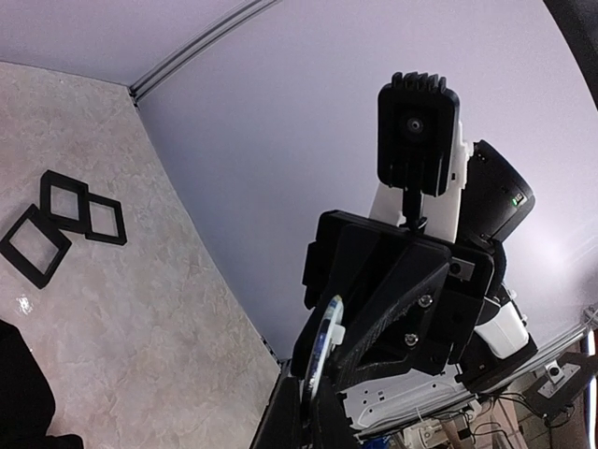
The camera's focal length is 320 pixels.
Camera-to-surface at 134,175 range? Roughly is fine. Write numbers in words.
five hundred twenty-three millimetres
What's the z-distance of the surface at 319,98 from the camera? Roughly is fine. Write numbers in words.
six hundred twenty millimetres
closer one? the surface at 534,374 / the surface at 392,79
the surface at 392,79
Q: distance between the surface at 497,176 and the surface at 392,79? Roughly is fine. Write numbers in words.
one hundred nineteen millimetres
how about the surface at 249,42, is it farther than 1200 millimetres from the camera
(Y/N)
N
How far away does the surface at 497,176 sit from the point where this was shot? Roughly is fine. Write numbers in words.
one hundred ninety-five millimetres
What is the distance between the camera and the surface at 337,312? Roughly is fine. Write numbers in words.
one hundred millimetres
